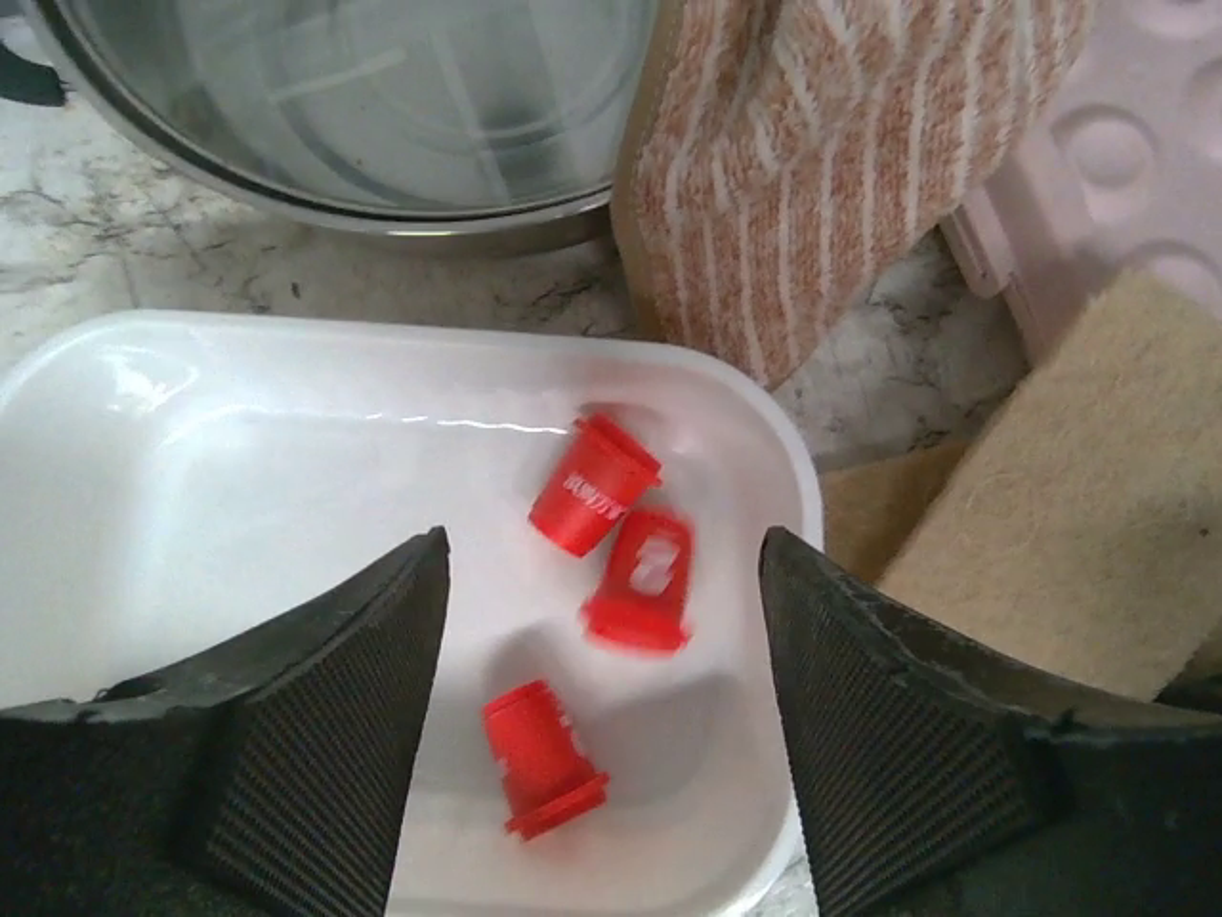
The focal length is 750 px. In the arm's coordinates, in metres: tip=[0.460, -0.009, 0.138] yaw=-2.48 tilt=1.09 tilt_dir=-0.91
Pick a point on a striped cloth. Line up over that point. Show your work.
Striped cloth: at (842, 155)
Going straight down, the gripper lands at: (602, 583)
Offset right in the image: about 0.072 m
Offset up in the image: about 0.120 m
Image right, in the arm's axes = (cos(yaw), sin(yaw)) = (cos(-2.48), sin(-2.48)) = (-0.789, -0.614)
Image up, in the arm's axes = (-sin(yaw), cos(yaw)) = (0.614, -0.789)
Move = offset right * image right + offset up * image up = 0.072 * (-0.789, -0.614) + 0.120 * (0.614, -0.789) = (0.017, -0.139) m
Goal = tip + move = (0.460, -0.009) + (0.017, -0.139) = (0.477, -0.148) m
Length of the move = sqrt(0.017^2 + (-0.139)^2) = 0.140 m
Lined up to begin with (within 0.02 m)? 0.140 >= 0.02, so no
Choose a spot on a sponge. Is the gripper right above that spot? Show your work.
Sponge: at (1072, 497)
Going straight down, the gripper lands at: (602, 583)
Offset right in the image: about 0.142 m
Offset up in the image: about 0.023 m
Image right, in the arm's axes = (cos(yaw), sin(yaw)) = (cos(-2.48), sin(-2.48)) = (-0.789, -0.614)
Image up, in the arm's axes = (-sin(yaw), cos(yaw)) = (0.614, -0.789)
Move = offset right * image right + offset up * image up = 0.142 * (-0.789, -0.614) + 0.023 * (0.614, -0.789) = (-0.098, -0.105) m
Goal = tip + move = (0.460, -0.009) + (-0.098, -0.105) = (0.362, -0.114) m
Length of the move = sqrt((-0.098)^2 + (-0.105)^2) = 0.144 m
Lined up (within 0.02 m)? 0.144 >= 0.02, so no
